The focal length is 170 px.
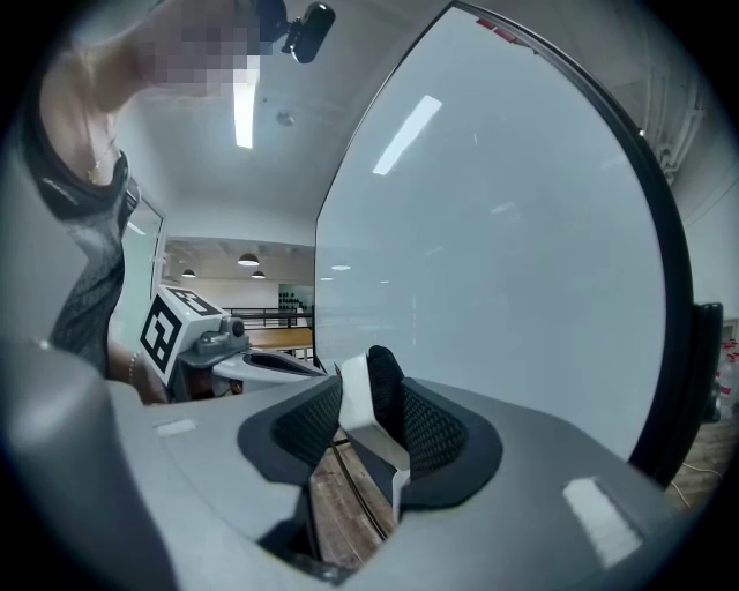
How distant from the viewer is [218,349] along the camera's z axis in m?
0.14

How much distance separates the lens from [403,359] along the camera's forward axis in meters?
0.29

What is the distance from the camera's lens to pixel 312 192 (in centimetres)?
286.8

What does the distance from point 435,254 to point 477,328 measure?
0.351 feet

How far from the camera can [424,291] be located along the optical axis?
0.24 metres

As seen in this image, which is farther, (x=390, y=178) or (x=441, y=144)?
(x=390, y=178)

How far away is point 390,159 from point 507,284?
0.32m

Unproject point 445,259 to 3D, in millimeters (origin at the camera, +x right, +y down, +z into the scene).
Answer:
(92, -43, 207)

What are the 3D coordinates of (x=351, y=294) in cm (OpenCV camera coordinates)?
(-5.8, 0.4, 50.2)

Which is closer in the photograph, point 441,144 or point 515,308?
point 515,308

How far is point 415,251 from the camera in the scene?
25.8 centimetres

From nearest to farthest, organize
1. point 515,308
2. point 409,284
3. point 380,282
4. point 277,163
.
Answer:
1. point 515,308
2. point 409,284
3. point 380,282
4. point 277,163

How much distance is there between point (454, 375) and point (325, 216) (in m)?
0.89

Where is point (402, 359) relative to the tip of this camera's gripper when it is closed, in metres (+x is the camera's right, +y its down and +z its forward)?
(0.060, 0.062, 0.183)

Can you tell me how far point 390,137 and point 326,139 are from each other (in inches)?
103.02

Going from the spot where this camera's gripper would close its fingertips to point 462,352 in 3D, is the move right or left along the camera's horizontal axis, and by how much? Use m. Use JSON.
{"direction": "right", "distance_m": 0.112}

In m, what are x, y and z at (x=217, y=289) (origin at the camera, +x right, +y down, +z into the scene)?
(-4.875, -0.138, 4.488)

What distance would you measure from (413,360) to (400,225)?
0.746 ft

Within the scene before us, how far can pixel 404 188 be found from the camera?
10.70 inches

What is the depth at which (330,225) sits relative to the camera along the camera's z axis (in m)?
0.73

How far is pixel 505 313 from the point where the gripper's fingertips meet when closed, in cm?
14.0

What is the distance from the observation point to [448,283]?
20.4 cm

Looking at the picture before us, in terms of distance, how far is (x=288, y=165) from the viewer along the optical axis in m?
2.23

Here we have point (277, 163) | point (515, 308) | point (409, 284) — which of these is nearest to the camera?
point (515, 308)

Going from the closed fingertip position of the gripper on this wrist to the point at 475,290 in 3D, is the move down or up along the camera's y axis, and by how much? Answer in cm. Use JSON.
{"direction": "up", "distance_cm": 5.6}

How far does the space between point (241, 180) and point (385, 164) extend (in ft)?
10.51

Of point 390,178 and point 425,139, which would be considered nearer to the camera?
point 425,139
